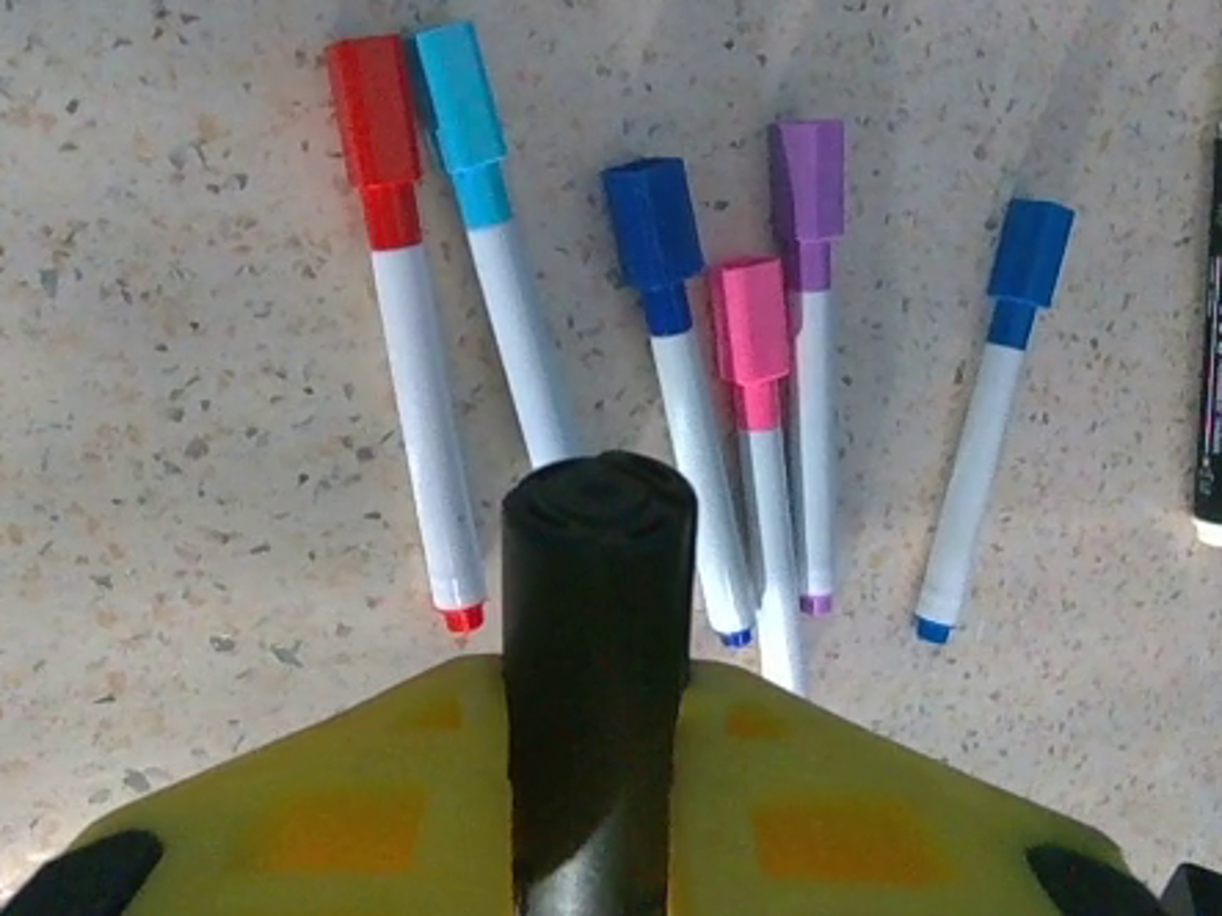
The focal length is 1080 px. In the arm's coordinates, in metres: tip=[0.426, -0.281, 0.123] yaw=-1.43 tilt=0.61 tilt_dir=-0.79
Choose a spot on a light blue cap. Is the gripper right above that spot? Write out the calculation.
Light blue cap: pixel (459, 111)
Where the gripper would land: (588, 726)
Error right in the image ≈ 0.028 m, ignoring height (the point only appears left of the landing spot because of the viewpoint)
Error up in the image ≈ 0.061 m
Image right, in the arm's axes = (cos(yaw), sin(yaw)) = (cos(-1.43), sin(-1.43)) = (0.140, -0.990)
Image up, in the arm's axes = (-sin(yaw), cos(yaw)) = (0.990, 0.140)
Move = error right * image right + error up * image up = 0.028 * (0.140, -0.990) + 0.061 * (0.990, 0.140) = (0.064, -0.019) m
Goal = tip + move = (0.426, -0.281) + (0.064, -0.019) = (0.490, -0.300) m
Length of the move = sqrt(0.064^2 + (-0.019)^2) = 0.067 m
Lined up (within 0.02 m)? 0.067 >= 0.02, so no
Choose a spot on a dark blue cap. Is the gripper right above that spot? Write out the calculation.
Dark blue cap: pixel (644, 188)
Where the gripper would land: (588, 726)
Error right in the image ≈ 0.063 m
Error up in the image ≈ 0.048 m
Image right, in the arm's axes = (cos(yaw), sin(yaw)) = (cos(-1.43), sin(-1.43)) = (0.140, -0.990)
Image up, in the arm's axes = (-sin(yaw), cos(yaw)) = (0.990, 0.140)
Move = error right * image right + error up * image up = 0.063 * (0.140, -0.990) + 0.048 * (0.990, 0.140) = (0.056, -0.056) m
Goal = tip + move = (0.426, -0.281) + (0.056, -0.056) = (0.482, -0.337) m
Length of the move = sqrt(0.056^2 + (-0.056)^2) = 0.079 m
Lined up (within 0.02 m)? 0.079 >= 0.02, so no
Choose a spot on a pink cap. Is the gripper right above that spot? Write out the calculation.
Pink cap: pixel (748, 293)
Where the gripper would land: (588, 726)
Error right in the image ≈ 0.090 m
Error up in the image ≈ 0.027 m
Image right, in the arm's axes = (cos(yaw), sin(yaw)) = (cos(-1.43), sin(-1.43)) = (0.140, -0.990)
Image up, in the arm's axes = (-sin(yaw), cos(yaw)) = (0.990, 0.140)
Move = error right * image right + error up * image up = 0.090 * (0.140, -0.990) + 0.027 * (0.990, 0.140) = (0.039, -0.085) m
Goal = tip + move = (0.426, -0.281) + (0.039, -0.085) = (0.465, -0.366) m
Length of the move = sqrt(0.039^2 + (-0.085)^2) = 0.094 m
Lined up (within 0.02 m)? 0.094 >= 0.02, so no
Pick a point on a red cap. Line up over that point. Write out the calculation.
Red cap: pixel (368, 70)
Where the gripper would land: (588, 726)
Error right in the image ≈ 0.013 m, ignoring height (the point only appears left of the landing spot because of the viewpoint)
Error up in the image ≈ 0.067 m
Image right, in the arm's axes = (cos(yaw), sin(yaw)) = (cos(-1.43), sin(-1.43)) = (0.140, -0.990)
Image up, in the arm's axes = (-sin(yaw), cos(yaw)) = (0.990, 0.140)
Move = error right * image right + error up * image up = 0.013 * (0.140, -0.990) + 0.067 * (0.990, 0.140) = (0.068, -0.003) m
Goal = tip + move = (0.426, -0.281) + (0.068, -0.003) = (0.494, -0.284) m
Length of the move = sqrt(0.068^2 + (-0.003)^2) = 0.068 m
Lined up to begin with (within 0.02 m)? 0.068 >= 0.02, so no
